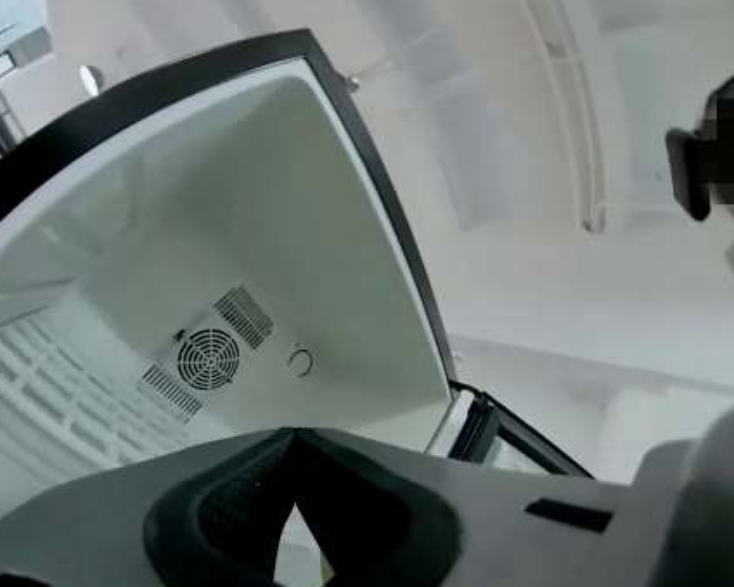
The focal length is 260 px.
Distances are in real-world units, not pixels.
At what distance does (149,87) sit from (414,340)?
275mm

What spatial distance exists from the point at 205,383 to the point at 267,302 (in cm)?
13.7

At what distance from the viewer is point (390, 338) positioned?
11.29 inches

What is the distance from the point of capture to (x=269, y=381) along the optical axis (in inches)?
13.70

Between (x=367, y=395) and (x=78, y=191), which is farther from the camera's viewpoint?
(x=367, y=395)

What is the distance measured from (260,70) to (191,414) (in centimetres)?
35.9

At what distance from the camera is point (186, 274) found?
9.83 inches

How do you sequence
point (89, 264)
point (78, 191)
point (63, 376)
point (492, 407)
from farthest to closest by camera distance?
point (492, 407) → point (89, 264) → point (63, 376) → point (78, 191)

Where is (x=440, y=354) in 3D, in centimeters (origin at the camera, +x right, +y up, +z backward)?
(7.8, -6.2, -27.5)

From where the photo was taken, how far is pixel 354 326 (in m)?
0.310

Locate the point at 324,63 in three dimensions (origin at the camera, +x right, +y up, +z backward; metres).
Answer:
(-0.018, 0.148, -0.136)

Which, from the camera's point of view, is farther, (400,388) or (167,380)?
(400,388)

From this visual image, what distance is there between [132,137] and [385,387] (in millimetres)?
371

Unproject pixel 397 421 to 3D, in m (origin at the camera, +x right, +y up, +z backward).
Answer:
(0.043, -0.160, -0.317)

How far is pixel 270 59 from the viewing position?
11.1 centimetres

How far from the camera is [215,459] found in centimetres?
6.4

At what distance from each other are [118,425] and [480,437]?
13.93 inches

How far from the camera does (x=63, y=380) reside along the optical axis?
9.5cm

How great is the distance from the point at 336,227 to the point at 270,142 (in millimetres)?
83

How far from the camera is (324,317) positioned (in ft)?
1.098

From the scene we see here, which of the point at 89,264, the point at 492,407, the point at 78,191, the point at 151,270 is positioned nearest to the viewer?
the point at 78,191

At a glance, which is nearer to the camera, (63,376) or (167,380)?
(63,376)

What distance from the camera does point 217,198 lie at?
249 mm
